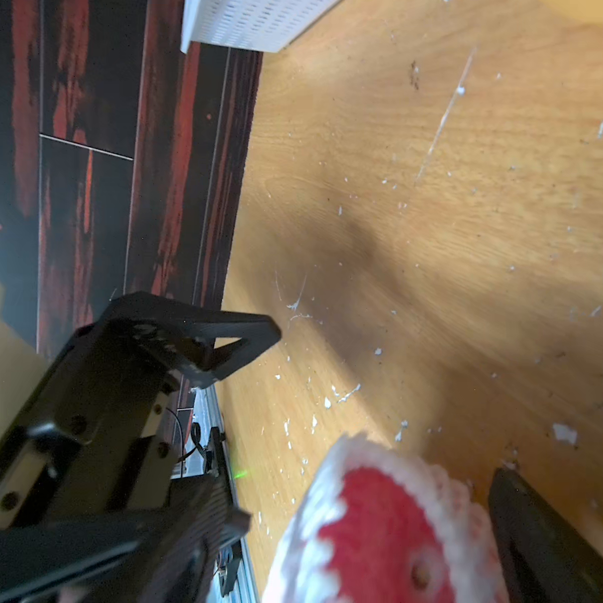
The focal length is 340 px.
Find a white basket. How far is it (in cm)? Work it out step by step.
Location: (262, 26)
Edge pixels: (183, 26), (308, 26)
Size in the image = 308 - 183 = 125 px
True size ≈ 11.6 cm
Depth = focal length · true size / size in the image = 340 · 11.6 / 125 = 31.6 cm
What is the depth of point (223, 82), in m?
0.563
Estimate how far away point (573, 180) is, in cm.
11.2
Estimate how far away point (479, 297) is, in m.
0.139
